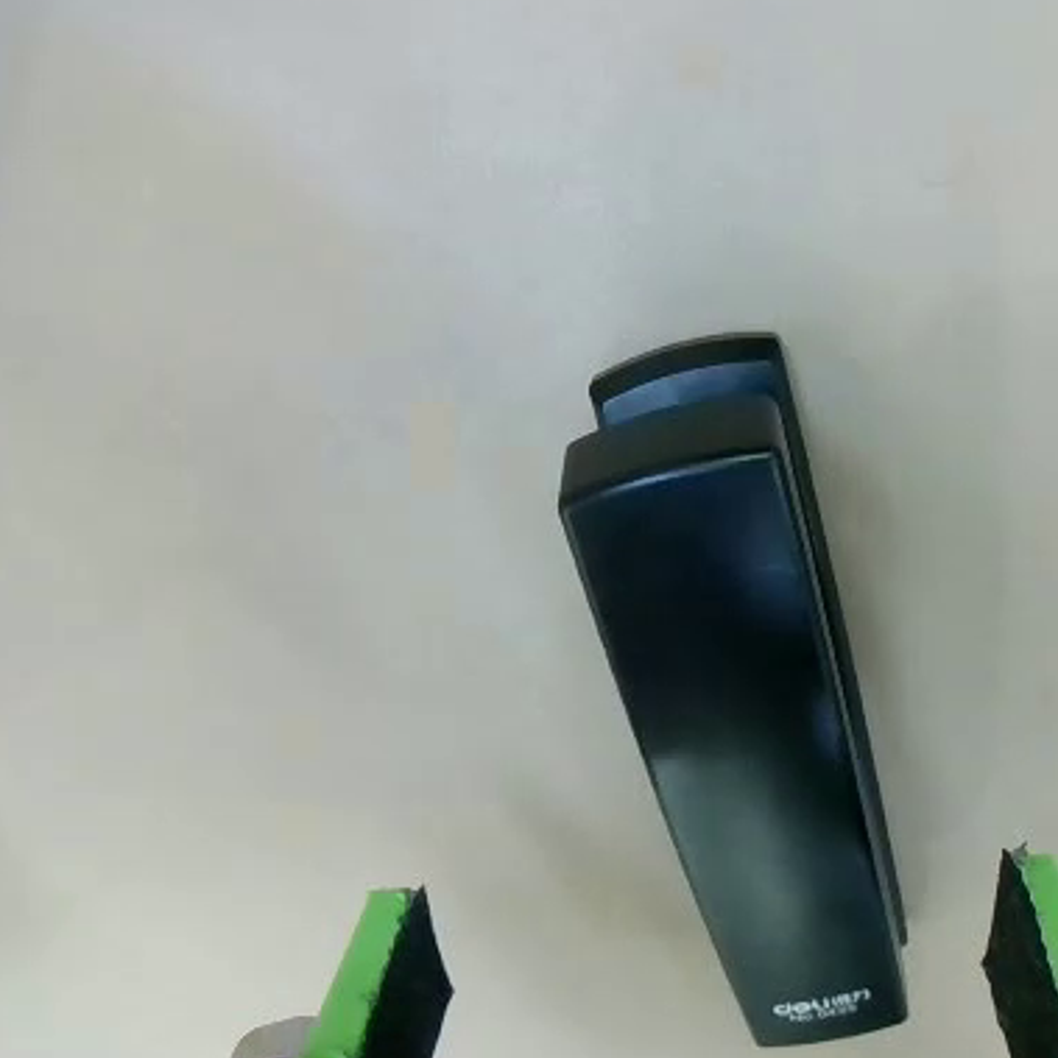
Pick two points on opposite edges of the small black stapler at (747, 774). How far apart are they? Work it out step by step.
Real size ≈ 12.2 cm
Endpoints: (654, 354), (807, 1044)
Size in the image = √((807 − 654)² + (1044 − 354)²) = 707 px
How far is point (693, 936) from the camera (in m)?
0.21
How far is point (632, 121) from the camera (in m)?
0.16
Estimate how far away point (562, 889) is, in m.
0.21
